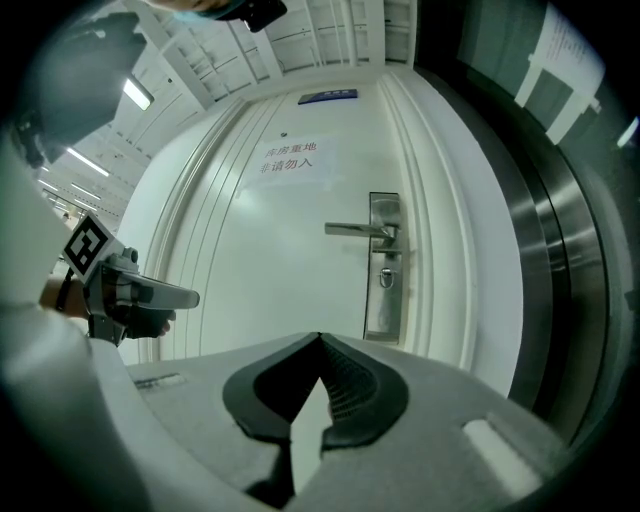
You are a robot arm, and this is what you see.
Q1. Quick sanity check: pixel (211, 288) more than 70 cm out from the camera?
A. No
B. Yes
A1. A.

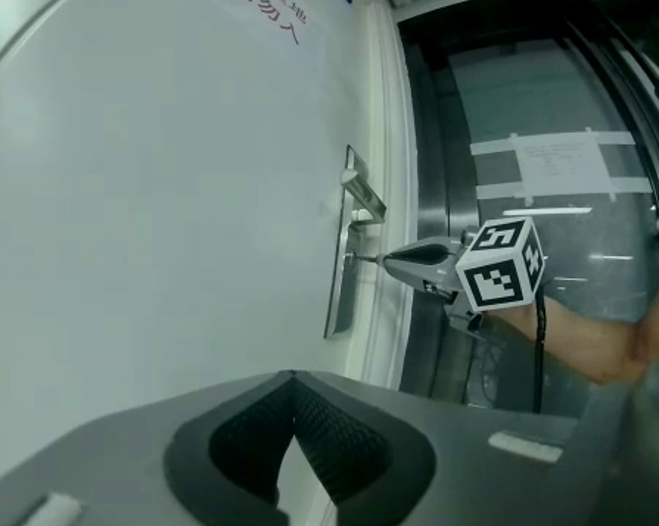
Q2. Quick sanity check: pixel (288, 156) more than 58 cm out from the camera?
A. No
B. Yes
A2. A.

